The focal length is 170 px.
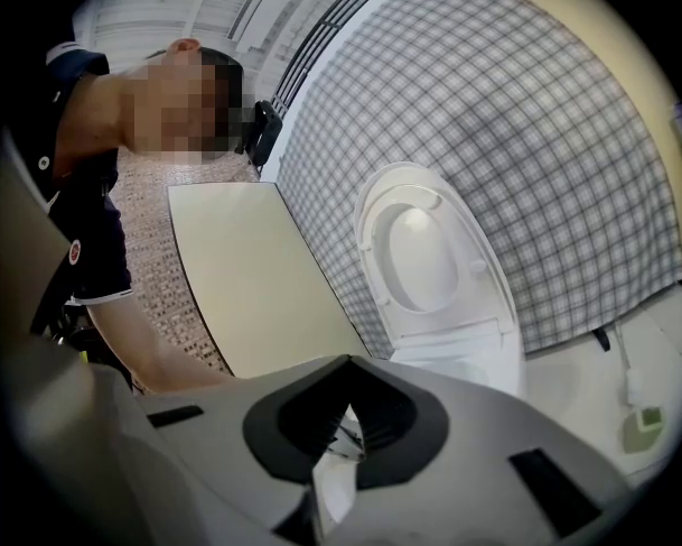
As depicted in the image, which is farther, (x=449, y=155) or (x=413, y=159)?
(x=413, y=159)

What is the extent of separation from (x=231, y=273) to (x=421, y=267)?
99.2cm

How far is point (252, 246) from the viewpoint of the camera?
104.9cm

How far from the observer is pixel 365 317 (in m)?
1.134

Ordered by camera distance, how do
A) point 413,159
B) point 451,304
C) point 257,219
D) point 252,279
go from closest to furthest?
1. point 451,304
2. point 413,159
3. point 252,279
4. point 257,219

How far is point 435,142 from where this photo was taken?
1.538 feet

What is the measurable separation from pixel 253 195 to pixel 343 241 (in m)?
0.831

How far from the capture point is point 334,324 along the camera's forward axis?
1207 millimetres

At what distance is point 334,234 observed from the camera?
3.399ft

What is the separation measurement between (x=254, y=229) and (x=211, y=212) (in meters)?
0.319

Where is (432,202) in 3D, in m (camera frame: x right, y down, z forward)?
(0.217, -0.168, 0.355)

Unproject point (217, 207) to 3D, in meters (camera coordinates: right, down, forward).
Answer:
(-0.837, -0.441, 0.970)

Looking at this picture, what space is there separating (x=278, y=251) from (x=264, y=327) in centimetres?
52.4

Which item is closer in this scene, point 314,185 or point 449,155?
point 449,155

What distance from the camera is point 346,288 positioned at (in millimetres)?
1169

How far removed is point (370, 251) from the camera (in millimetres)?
534

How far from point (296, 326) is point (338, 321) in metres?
0.337

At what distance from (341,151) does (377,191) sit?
46.3cm

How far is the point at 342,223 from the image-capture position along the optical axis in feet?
3.095

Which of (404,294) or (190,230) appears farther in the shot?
(190,230)

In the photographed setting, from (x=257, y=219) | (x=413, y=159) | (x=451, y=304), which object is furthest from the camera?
(x=257, y=219)

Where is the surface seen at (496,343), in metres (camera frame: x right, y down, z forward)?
(0.347, 0.158, 0.279)

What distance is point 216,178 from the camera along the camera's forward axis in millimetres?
2546
